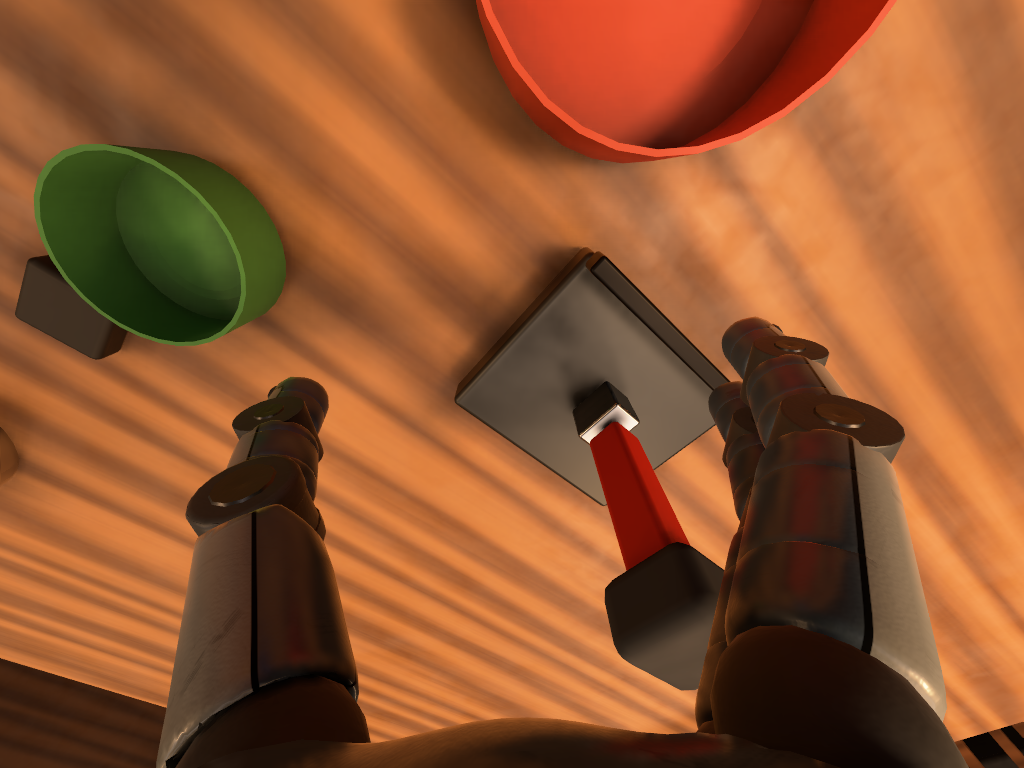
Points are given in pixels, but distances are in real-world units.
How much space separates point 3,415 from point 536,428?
379 mm

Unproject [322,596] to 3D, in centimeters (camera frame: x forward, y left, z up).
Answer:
(6.0, 3.0, -3.4)

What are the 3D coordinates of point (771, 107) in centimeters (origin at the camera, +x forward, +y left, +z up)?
(14.5, -10.1, 10.8)

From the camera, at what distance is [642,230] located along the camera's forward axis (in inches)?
8.10

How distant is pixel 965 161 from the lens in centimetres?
19.0

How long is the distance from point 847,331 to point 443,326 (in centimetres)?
25.3

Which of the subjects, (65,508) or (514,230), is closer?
(514,230)

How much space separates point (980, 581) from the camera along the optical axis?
1.146 ft

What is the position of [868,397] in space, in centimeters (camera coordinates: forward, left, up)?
(25.5, -24.5, -0.9)

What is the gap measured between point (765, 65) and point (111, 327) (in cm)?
36.9

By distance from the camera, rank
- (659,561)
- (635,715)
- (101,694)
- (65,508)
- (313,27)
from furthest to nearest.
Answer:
(101,694) → (635,715) → (65,508) → (313,27) → (659,561)

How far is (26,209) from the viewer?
0.20m

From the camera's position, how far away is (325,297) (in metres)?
0.22

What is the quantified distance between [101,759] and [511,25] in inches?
79.82

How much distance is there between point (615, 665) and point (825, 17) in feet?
1.77

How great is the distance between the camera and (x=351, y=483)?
29.4 cm

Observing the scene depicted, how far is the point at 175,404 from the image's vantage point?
0.26 meters

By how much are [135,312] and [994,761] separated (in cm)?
281.2

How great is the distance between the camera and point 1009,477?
0.29 m

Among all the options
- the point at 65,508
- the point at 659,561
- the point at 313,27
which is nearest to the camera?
the point at 659,561

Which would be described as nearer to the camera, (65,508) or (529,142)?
(529,142)

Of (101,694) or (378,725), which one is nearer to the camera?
(378,725)

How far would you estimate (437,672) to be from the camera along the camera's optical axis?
0.43 metres
